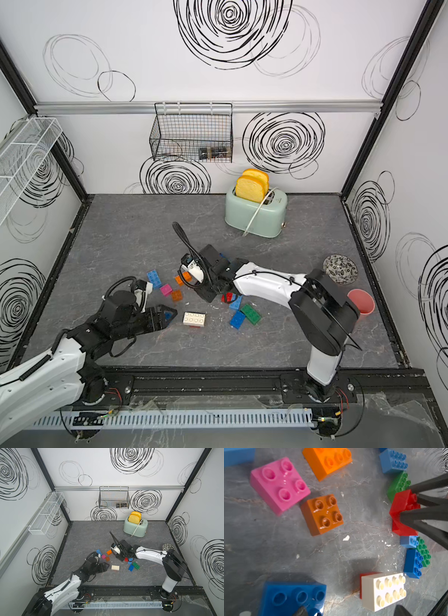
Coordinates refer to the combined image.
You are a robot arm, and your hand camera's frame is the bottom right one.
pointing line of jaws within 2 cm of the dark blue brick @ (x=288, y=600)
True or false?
false

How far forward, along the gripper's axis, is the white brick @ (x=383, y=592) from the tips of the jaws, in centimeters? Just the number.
3.9

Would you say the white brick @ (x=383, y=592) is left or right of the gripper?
right

